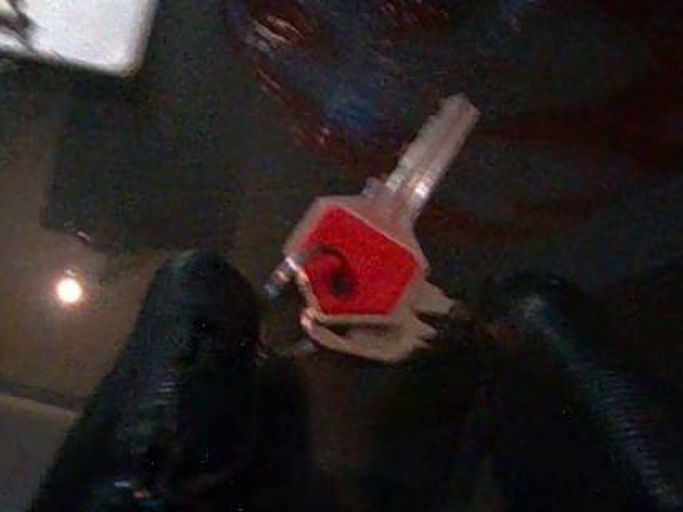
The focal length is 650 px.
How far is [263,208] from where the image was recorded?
12.3 cm

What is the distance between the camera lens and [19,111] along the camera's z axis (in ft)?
0.371

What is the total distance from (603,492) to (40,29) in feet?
0.336

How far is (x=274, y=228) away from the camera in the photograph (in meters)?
0.122

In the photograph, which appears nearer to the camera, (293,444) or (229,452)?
(229,452)

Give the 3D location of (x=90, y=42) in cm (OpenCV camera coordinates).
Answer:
(-4.1, -3.5, 10.2)

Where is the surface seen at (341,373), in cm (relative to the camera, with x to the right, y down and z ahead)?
(0.0, 2.1, 11.4)

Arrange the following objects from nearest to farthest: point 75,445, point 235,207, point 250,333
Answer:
1. point 75,445
2. point 250,333
3. point 235,207

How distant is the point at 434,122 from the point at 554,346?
0.172 feet

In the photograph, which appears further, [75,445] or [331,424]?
[331,424]

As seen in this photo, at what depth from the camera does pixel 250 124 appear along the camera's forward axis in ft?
0.422

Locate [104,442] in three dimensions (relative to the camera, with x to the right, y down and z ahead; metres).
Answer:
(-0.023, 0.018, 0.062)

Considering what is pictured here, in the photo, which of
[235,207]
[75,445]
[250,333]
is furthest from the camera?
[235,207]

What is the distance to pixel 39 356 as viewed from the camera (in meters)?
0.101

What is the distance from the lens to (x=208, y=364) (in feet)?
0.236

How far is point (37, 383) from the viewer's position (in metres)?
0.100

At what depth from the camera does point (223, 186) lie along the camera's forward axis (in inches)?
4.82

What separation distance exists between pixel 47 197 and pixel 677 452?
10.1cm

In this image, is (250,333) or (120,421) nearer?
(120,421)

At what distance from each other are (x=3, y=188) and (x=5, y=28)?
0.089ft

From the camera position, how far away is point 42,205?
11.0 cm

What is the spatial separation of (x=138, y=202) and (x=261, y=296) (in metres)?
0.028

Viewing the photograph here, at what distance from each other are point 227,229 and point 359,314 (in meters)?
0.033
